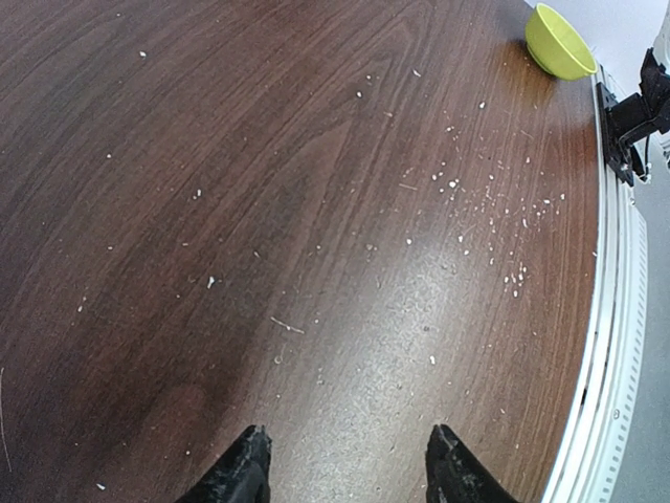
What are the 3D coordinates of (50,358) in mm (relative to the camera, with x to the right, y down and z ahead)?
(-143, 47, 126)

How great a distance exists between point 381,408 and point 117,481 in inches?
5.69

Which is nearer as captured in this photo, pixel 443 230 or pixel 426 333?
pixel 426 333

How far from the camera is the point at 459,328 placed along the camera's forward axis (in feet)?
0.69

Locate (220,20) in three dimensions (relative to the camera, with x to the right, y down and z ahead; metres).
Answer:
(-0.090, -0.175, 0.204)

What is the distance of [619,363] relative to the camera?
10.72 inches

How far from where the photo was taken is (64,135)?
0.15 m

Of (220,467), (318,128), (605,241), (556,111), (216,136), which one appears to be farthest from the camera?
(556,111)

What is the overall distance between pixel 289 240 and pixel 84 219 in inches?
4.42

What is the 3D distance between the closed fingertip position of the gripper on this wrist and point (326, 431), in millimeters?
83

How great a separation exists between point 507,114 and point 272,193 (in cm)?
24.0

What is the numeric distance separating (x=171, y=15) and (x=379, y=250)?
226 millimetres

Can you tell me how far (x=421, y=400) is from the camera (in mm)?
190

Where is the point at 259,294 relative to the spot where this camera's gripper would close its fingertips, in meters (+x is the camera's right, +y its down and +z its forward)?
(-0.044, -0.036, 0.080)

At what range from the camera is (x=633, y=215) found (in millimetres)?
353

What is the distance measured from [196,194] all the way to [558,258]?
0.28m

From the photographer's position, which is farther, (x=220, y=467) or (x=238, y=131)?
(x=238, y=131)

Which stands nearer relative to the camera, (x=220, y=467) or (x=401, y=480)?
(x=220, y=467)

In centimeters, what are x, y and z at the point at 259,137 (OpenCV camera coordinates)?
(-5.0, -7.2, 19.3)

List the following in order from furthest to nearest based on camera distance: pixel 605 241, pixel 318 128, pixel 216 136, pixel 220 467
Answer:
pixel 605 241 → pixel 318 128 → pixel 216 136 → pixel 220 467

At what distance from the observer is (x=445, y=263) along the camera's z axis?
8.59 inches

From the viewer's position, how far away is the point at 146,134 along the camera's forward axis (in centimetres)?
16.9

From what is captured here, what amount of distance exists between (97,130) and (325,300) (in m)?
0.16

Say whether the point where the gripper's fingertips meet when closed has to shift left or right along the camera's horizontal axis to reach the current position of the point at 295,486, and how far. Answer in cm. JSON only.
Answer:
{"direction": "left", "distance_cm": 2.6}

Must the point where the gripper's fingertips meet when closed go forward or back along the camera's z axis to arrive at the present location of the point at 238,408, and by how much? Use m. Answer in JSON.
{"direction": "forward", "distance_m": 0.062}

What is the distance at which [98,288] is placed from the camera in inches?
5.65

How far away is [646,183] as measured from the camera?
0.41m
